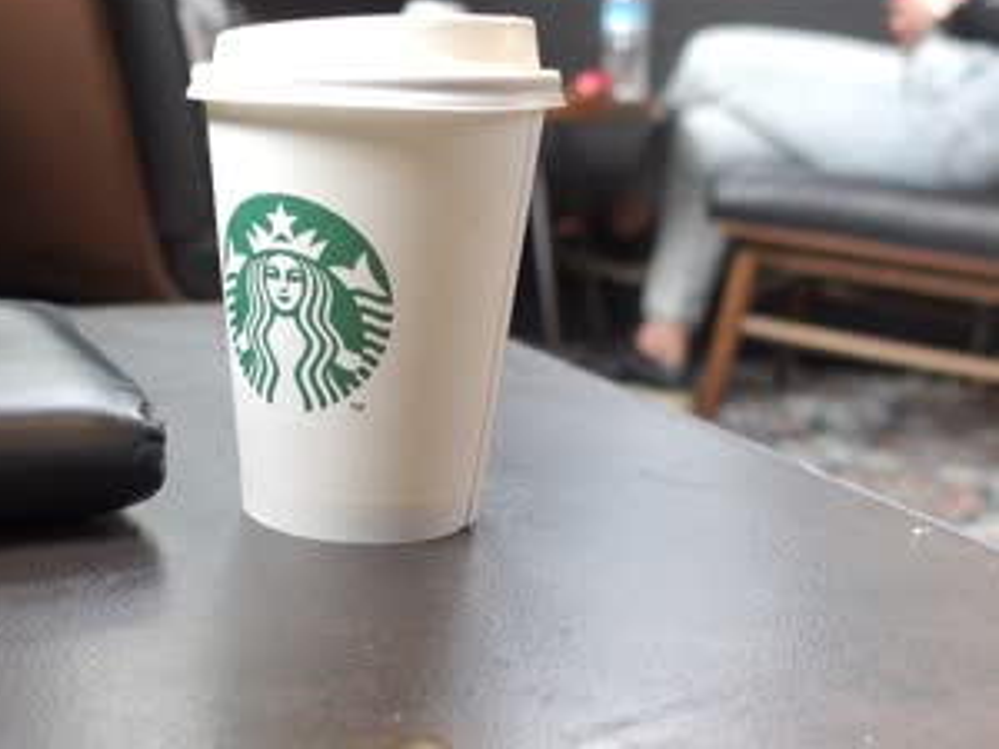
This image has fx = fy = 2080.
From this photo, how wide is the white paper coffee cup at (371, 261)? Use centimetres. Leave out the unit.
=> 7.4
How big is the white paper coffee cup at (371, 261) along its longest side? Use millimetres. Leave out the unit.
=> 133
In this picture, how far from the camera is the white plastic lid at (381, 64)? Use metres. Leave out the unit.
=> 0.514
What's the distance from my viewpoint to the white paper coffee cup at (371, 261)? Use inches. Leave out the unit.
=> 20.8
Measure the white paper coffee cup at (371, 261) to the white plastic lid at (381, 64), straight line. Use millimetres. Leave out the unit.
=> 50
